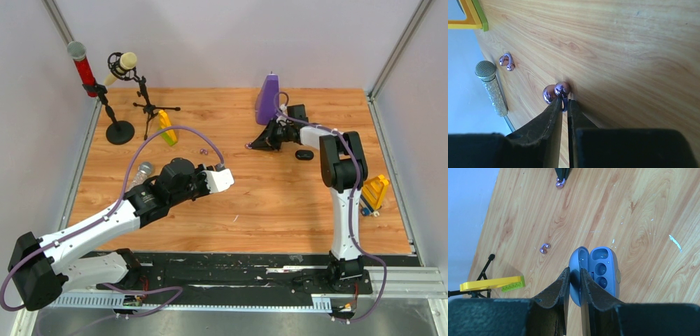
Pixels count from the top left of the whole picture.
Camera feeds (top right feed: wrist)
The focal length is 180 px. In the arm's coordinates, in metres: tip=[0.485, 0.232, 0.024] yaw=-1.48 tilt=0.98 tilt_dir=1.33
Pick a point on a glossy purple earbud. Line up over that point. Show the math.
Glossy purple earbud: pixel (555, 92)
Where the gripper would land: (571, 98)
Error right in the picture: about -0.007 m
Error up in the picture: about 0.008 m
Picture right, in the arm's axes = (cos(yaw), sin(yaw)) = (cos(-1.48), sin(-1.48)) = (0.091, -0.996)
Picture up, in the arm's axes = (-sin(yaw), cos(yaw)) = (0.996, 0.091)
Move = error right * picture right + error up * picture up = -0.007 * (0.091, -0.996) + 0.008 * (0.996, 0.091) = (0.007, 0.008) m
Goal = tip + move = (0.485, 0.232) + (0.007, 0.008) = (0.492, 0.240) m
Distance to move = sqrt(0.007^2 + 0.008^2) = 0.011 m
Already lined up (within 0.02 m)? 0.011 < 0.02, so yes
